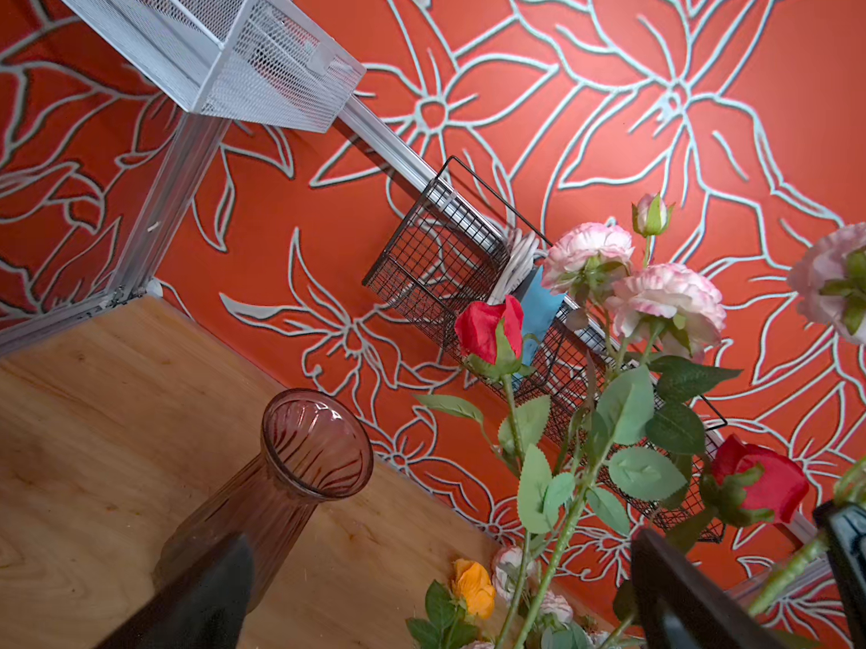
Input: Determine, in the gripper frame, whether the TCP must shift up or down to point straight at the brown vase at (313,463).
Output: Down
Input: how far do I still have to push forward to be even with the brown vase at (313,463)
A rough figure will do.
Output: Approx. 20 cm
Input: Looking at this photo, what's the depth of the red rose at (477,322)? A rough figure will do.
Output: Approx. 29 cm
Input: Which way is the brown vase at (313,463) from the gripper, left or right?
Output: Left
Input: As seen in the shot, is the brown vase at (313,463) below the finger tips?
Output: No
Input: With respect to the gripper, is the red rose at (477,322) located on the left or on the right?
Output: Right
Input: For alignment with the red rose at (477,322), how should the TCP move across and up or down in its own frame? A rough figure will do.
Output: 3 cm to the right, then 4 cm down
